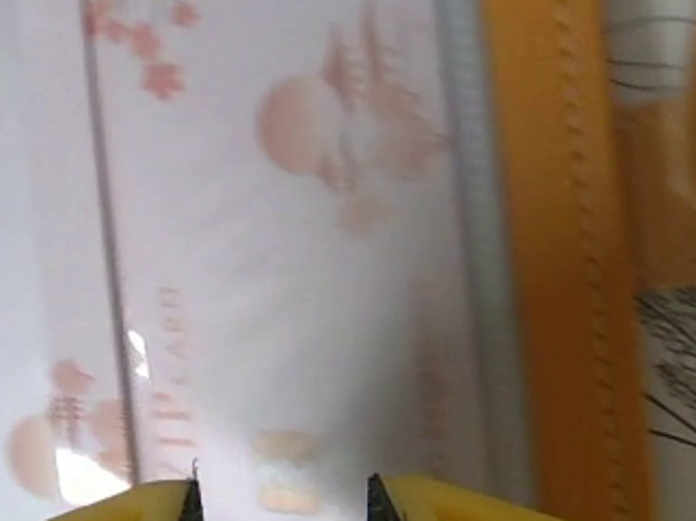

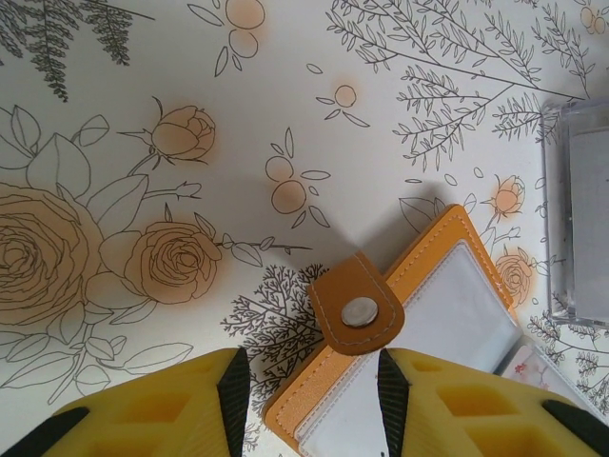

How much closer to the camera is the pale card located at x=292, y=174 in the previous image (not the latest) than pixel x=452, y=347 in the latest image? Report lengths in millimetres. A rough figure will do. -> 34 mm.
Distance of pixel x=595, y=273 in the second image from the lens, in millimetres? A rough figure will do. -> 184 mm.
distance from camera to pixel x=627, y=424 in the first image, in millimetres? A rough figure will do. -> 102 mm.
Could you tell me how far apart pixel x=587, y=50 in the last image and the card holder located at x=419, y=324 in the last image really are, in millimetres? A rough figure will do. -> 162 mm.
